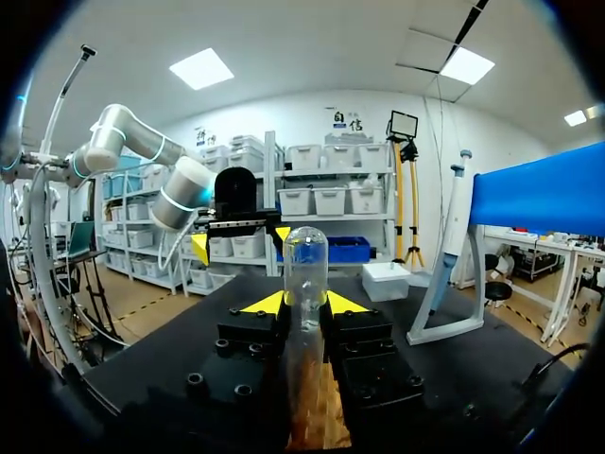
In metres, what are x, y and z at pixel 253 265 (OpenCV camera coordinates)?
(-0.573, 0.484, 2.087)

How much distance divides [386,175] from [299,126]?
4.005ft

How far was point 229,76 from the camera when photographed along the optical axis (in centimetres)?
175.0

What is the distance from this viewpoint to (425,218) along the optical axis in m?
2.118

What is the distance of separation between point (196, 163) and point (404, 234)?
222.8 cm

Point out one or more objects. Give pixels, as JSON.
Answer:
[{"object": "test tube", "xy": [304, 266]}]

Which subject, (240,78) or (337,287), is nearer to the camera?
(337,287)

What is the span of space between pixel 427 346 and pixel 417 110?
282.3 centimetres

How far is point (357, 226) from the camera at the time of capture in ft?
7.382

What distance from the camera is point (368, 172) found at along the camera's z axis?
5.560 feet

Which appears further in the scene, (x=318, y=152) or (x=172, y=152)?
(x=318, y=152)

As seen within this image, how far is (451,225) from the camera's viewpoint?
203 mm

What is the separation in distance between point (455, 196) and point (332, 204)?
1.493m

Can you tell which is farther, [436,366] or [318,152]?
[318,152]

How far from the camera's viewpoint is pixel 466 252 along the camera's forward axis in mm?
1991

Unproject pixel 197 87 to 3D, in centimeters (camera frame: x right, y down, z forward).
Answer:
(-137.8, -168.0, 181.6)

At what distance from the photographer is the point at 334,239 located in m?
2.167

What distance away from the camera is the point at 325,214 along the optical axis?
1721mm
